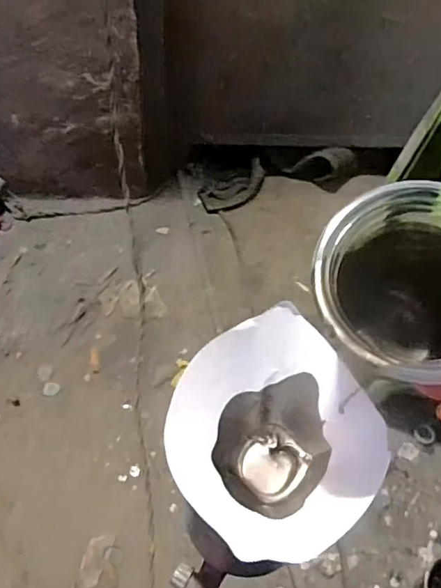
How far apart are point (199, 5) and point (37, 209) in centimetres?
46.4

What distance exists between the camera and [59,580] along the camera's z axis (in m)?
0.688

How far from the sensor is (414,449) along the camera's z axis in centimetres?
84.2

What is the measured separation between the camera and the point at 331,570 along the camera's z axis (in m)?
0.723

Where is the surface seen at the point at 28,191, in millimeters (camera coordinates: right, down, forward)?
(-375, -192, 1046)

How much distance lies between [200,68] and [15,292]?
1.692 ft

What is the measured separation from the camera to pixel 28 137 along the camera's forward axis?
96.6 cm

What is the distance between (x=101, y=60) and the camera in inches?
32.62

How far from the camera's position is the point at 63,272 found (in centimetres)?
97.7

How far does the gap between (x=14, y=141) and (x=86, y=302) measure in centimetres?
31.8

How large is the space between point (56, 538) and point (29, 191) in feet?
2.122

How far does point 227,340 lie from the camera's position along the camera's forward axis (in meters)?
0.305

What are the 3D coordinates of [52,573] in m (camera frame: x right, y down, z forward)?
(-0.229, 0.379, 0.692)

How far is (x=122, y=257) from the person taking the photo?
100.5 cm

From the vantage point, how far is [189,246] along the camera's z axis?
1031 mm

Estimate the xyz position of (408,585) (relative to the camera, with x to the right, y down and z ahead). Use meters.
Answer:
(0.260, 0.410, 0.731)
